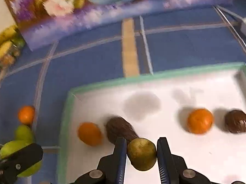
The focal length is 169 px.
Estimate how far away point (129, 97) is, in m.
0.267
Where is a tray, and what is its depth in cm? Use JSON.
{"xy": [222, 171], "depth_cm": 18.5}
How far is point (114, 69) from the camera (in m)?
0.297
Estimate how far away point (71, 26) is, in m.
0.383
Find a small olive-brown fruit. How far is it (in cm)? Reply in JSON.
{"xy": [141, 154], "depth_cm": 11.5}
